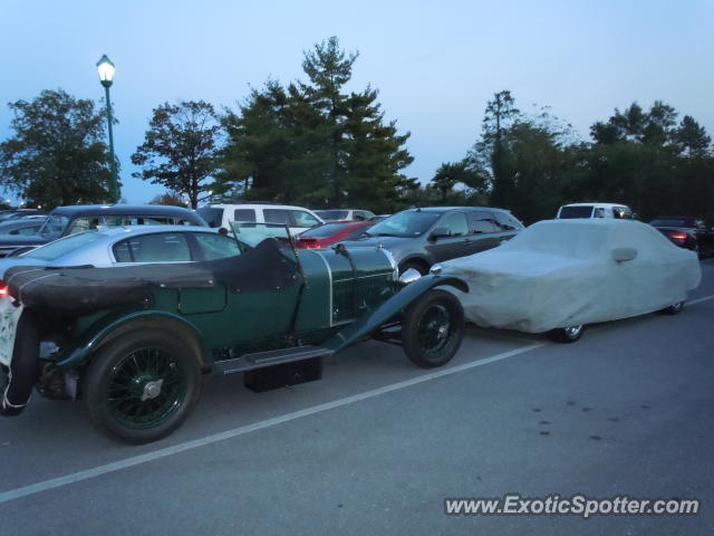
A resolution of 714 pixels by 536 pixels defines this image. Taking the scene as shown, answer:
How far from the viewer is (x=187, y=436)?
13.6ft

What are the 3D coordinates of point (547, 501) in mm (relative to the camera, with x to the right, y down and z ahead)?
(1074, 1320, 3174)

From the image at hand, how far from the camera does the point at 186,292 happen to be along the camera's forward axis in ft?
14.3

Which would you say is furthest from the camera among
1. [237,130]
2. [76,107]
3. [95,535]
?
[237,130]

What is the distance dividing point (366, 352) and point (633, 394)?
2.84 meters

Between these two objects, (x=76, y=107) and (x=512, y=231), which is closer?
(x=512, y=231)

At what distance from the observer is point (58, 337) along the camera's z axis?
397 cm

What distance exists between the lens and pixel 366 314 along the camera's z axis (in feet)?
18.3

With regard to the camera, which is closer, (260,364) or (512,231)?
(260,364)

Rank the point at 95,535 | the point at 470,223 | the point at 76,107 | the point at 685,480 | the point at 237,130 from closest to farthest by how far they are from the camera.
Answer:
1. the point at 95,535
2. the point at 685,480
3. the point at 470,223
4. the point at 76,107
5. the point at 237,130

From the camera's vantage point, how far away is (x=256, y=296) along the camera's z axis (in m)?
4.75

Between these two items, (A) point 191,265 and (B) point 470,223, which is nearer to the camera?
(A) point 191,265

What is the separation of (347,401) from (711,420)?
2.86 m

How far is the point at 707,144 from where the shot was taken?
65312 mm

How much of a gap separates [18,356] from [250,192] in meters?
33.3

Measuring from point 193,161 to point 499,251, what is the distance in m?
44.7

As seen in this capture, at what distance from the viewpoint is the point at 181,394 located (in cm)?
409

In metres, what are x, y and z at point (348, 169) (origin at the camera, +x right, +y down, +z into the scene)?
(-0.53, -6.30, 35.88)

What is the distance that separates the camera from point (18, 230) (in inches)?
506

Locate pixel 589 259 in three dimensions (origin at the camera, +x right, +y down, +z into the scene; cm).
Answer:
(288, -10, 696)

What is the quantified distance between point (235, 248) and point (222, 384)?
1.59m

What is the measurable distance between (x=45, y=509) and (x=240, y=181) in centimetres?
3547

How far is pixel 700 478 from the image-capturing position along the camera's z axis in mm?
3410
